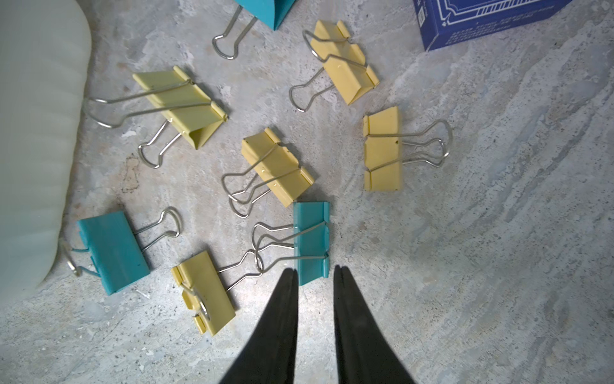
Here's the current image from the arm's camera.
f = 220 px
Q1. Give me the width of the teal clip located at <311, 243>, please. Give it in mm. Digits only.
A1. 27

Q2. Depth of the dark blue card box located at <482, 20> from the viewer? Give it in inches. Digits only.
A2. 5.8

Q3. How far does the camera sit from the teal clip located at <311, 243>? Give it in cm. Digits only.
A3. 15.3

